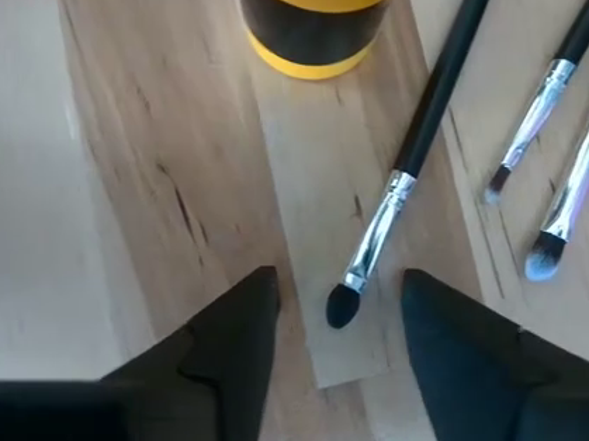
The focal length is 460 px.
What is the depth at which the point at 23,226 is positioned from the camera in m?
0.108

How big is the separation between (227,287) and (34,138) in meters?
0.059

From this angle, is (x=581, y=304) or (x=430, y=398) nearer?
(x=430, y=398)

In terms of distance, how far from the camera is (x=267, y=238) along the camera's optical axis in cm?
10.8

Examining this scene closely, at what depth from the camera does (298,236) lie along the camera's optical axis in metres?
0.109

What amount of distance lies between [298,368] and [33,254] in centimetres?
6.8

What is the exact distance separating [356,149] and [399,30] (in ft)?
0.107

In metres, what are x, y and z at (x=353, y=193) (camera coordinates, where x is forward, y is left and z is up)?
(0.110, -0.014, 0.007)

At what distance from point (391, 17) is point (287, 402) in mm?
97

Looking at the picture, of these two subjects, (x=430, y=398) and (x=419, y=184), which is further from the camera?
(x=419, y=184)

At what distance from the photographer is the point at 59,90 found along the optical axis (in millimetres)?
110

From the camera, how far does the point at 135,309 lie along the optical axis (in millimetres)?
107

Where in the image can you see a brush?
[409, 173]

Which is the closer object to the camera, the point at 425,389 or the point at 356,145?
the point at 425,389

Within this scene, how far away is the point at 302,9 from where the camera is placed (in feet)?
0.254

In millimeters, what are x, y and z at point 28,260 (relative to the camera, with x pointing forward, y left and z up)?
(107, 63, -9)

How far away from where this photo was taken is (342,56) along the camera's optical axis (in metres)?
0.099

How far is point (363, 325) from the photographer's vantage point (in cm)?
10.7
